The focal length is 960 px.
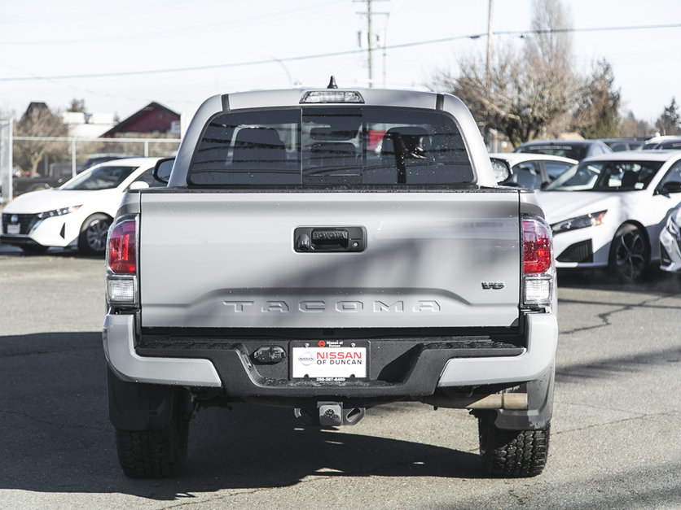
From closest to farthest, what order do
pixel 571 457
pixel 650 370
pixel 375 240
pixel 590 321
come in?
pixel 375 240 < pixel 571 457 < pixel 650 370 < pixel 590 321

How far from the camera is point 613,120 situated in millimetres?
58059

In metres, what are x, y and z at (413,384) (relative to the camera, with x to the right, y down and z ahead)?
(0.31, 0.55, 4.07)

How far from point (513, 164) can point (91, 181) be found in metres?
7.00

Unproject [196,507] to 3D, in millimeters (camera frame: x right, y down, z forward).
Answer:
(-659, 1157, 4407)

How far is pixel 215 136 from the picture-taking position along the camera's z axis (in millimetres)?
5356

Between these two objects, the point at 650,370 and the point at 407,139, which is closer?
the point at 407,139

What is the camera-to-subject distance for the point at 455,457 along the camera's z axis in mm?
5230

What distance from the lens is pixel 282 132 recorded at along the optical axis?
17.6 feet

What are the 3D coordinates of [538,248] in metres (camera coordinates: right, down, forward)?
(0.85, -0.03, 4.15)

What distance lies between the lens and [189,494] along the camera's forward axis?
458 centimetres

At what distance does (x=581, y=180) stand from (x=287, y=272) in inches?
390

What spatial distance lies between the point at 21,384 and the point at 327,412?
361cm

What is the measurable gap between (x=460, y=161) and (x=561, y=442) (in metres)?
1.72

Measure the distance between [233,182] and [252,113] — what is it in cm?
48

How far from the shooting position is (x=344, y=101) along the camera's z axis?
5.31 meters

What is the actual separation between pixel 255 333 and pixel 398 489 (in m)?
1.15

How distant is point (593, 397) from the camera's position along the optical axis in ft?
21.6

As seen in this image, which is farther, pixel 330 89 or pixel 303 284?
pixel 330 89

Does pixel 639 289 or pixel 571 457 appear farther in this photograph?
pixel 639 289

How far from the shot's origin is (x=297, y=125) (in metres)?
5.36

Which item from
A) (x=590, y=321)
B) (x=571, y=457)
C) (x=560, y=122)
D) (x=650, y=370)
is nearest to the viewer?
(x=571, y=457)

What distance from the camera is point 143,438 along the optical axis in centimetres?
458
